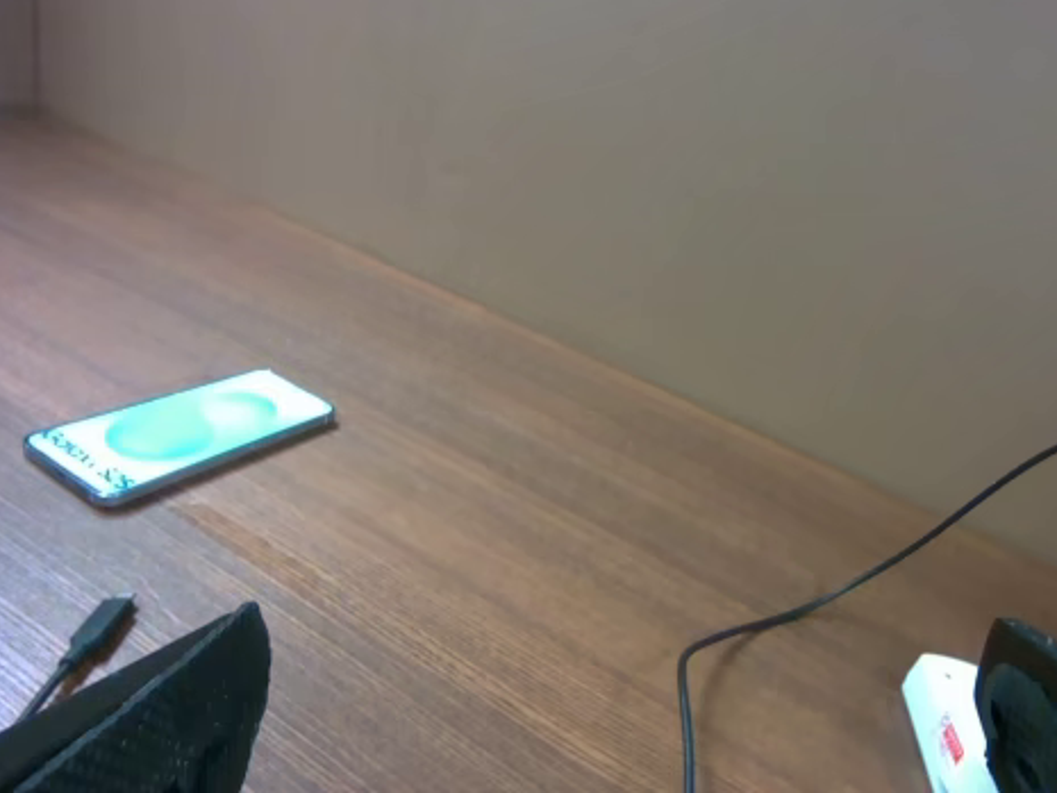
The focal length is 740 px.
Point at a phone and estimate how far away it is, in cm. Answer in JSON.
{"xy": [128, 451], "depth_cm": 37.3}
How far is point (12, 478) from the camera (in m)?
0.345
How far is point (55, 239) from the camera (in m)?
0.577
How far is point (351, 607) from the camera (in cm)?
33.6
